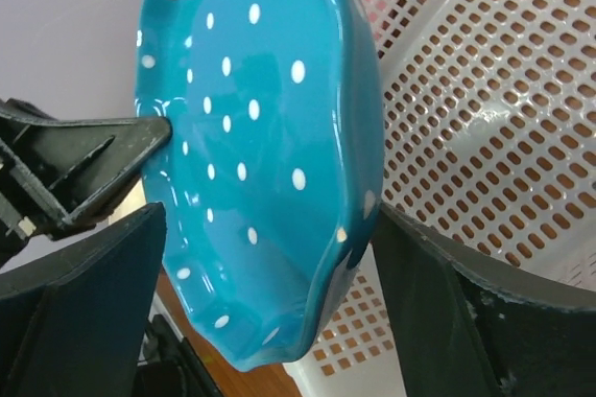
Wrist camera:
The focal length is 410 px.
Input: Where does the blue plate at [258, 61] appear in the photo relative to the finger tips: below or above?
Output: Above
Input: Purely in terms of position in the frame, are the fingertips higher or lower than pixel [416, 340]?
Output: Higher
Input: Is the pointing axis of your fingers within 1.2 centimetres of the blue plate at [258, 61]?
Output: No
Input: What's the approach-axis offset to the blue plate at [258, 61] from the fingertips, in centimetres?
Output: 5.7
